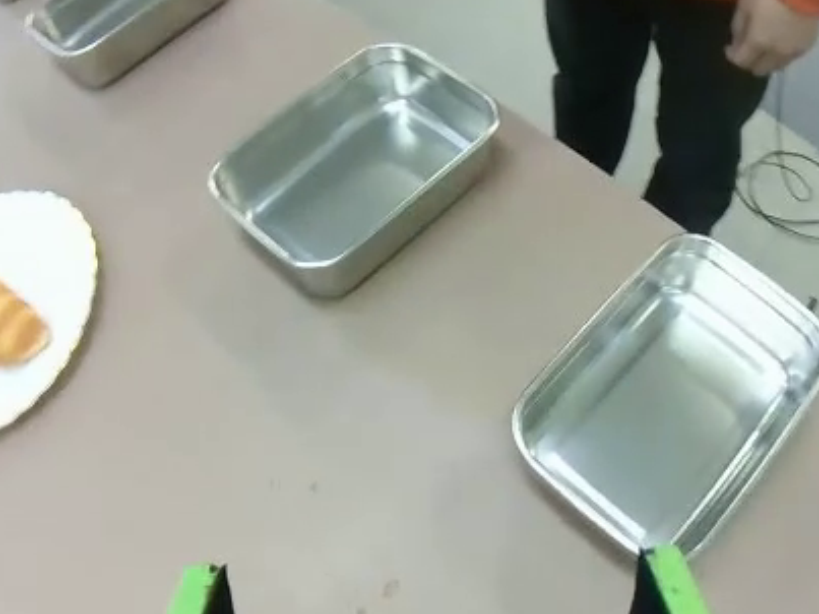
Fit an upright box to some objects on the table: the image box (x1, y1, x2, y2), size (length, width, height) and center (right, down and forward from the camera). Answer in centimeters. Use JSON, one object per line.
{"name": "rectangular metal tray", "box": [209, 45, 500, 297], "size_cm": [18.9, 13.9, 5.1], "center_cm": [-3.1, -9.9, 51.0]}

